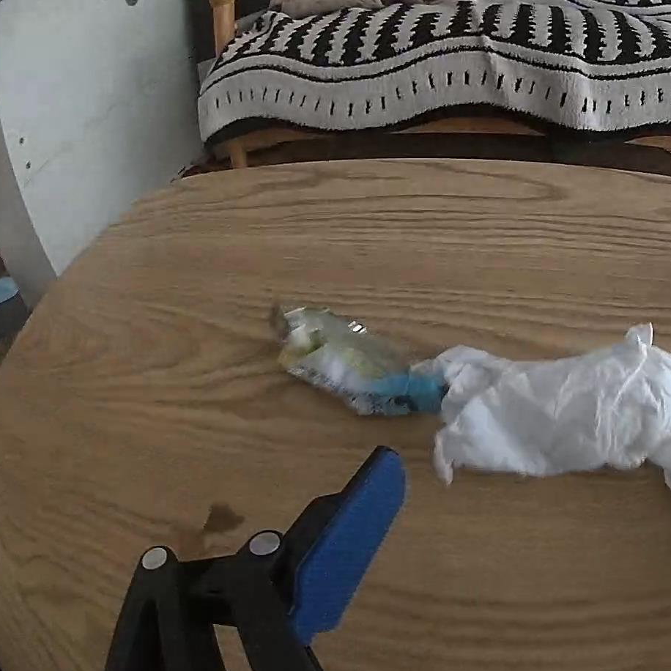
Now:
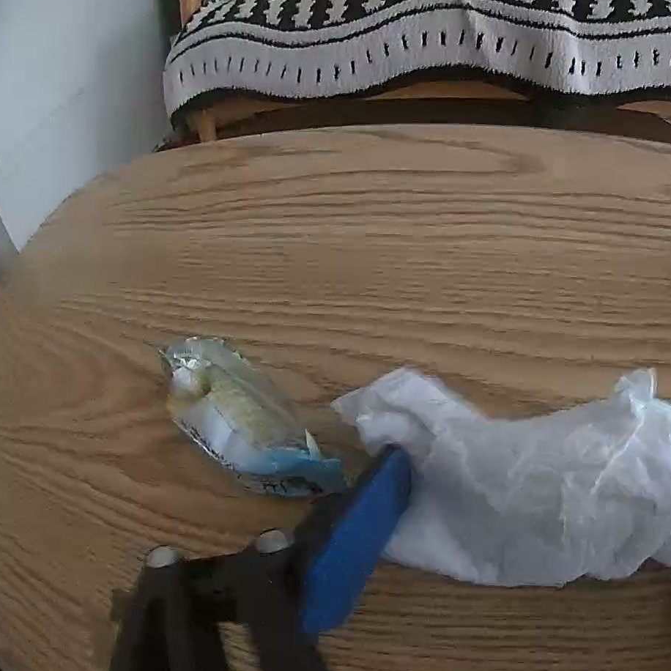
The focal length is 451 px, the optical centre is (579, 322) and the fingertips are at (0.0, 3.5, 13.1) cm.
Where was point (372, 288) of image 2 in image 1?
[441, 280]
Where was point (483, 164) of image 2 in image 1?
[516, 191]
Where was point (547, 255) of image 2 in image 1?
[572, 260]
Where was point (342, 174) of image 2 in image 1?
[406, 196]
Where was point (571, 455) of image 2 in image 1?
[601, 378]
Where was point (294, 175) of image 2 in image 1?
[365, 195]
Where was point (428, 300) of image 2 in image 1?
[485, 289]
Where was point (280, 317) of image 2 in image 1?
[367, 299]
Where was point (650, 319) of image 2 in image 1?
[652, 304]
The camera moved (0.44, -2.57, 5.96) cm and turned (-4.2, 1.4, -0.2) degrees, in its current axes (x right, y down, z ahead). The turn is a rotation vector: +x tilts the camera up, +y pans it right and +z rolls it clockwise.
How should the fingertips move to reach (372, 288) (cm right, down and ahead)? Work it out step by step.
In image 1: (441, 280)
Lens distortion: too large to triangulate
Depth by eye ≈ 16.3 cm
Right of the camera ≈ -8.1 cm
Down from the camera ≈ -1.4 cm
From the fingertips = (right, down, depth) - fingertips = (-8.1, -1.4, 16.3) - (0.0, 3.5, 13.1) = (-8.1, -4.9, 3.2) cm
Would closing now pinch that exact spot? no
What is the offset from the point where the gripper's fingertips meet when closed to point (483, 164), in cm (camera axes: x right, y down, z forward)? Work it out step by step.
In image 1: (516, 191)
Lens distortion: too large to triangulate
Depth by eye ≈ 22.7 cm
Right of the camera ≈ -5.1 cm
Down from the camera ≈ -8.5 cm
From the fingertips = (right, down, depth) - fingertips = (-5.1, -8.5, 22.7) - (0.0, 3.5, 13.1) = (-5.1, -12.0, 9.6) cm
Would closing now pinch that exact spot? no
